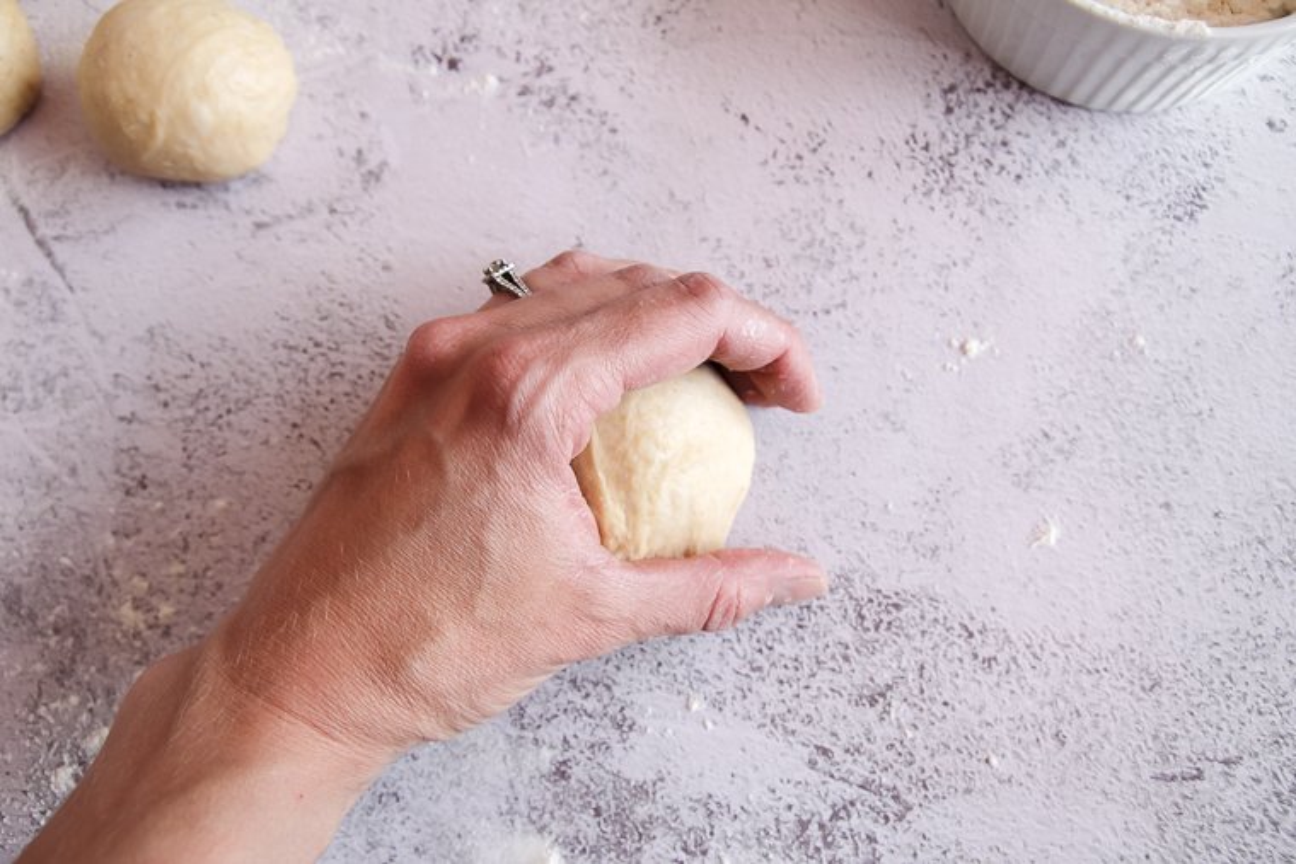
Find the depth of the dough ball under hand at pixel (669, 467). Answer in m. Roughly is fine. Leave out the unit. 0.45
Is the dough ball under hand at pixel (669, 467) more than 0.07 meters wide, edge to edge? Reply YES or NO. NO
